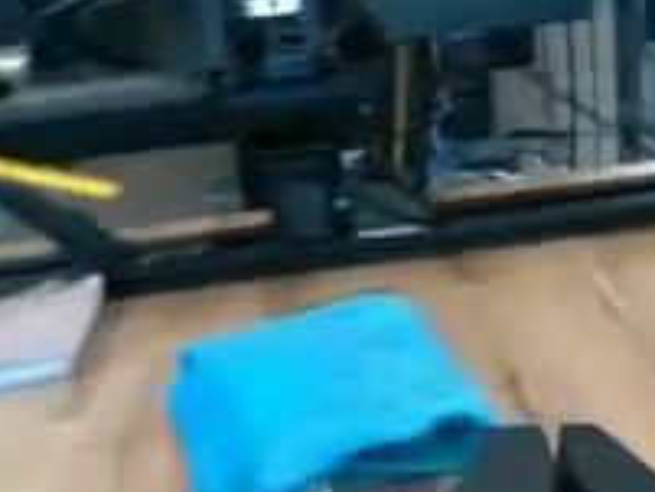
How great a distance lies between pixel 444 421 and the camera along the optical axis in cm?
49.7

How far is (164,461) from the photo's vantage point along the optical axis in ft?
1.686

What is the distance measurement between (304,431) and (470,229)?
324 millimetres

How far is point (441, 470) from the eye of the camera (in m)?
0.478

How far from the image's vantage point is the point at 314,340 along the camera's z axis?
59.8cm

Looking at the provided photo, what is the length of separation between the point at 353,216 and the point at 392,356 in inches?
10.17

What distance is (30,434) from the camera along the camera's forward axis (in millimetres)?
556

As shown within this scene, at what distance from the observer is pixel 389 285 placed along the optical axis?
0.724 m

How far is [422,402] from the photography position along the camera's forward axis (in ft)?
1.678

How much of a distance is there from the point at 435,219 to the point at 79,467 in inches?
14.74

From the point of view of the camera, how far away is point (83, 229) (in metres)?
0.792

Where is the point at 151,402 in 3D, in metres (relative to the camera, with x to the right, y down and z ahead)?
(-0.092, 0.085, 0.581)

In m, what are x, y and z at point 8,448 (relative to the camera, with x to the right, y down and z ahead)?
(-0.156, 0.101, 0.544)

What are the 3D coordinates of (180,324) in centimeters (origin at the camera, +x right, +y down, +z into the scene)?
(-9.0, 5.1, 68.8)

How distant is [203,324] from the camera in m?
0.685
